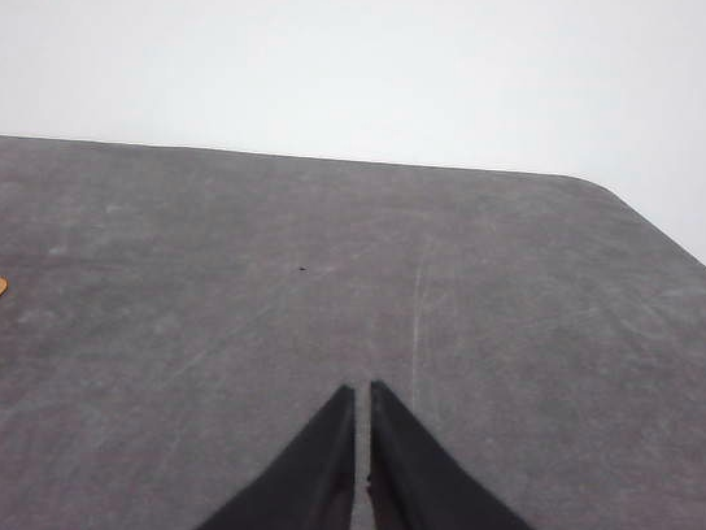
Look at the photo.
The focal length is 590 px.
Operator: Say the depth of the spot at pixel (292, 465).
A) 5.4 centimeters
B) 9.0 centimeters
Robot: B) 9.0 centimeters
Operator: Of the spot at pixel (213, 331) and the spot at pixel (574, 214), which has the smaller depth?
A) the spot at pixel (574, 214)
B) the spot at pixel (213, 331)
Robot: B) the spot at pixel (213, 331)
Operator: which is deeper the spot at pixel (409, 495) or the spot at pixel (331, 339)
A) the spot at pixel (331, 339)
B) the spot at pixel (409, 495)
Robot: A) the spot at pixel (331, 339)
Operator: Does the camera see the spot at pixel (209, 55) at a greater distance than the spot at pixel (365, 365)?
A) No
B) Yes
Robot: B) Yes
Operator: What's the straight distance from the spot at pixel (209, 55) over to the spot at pixel (331, 339)?
A) 10.2 centimeters
B) 41.6 centimeters
C) 5.1 centimeters
D) 20.6 centimeters
Robot: B) 41.6 centimeters
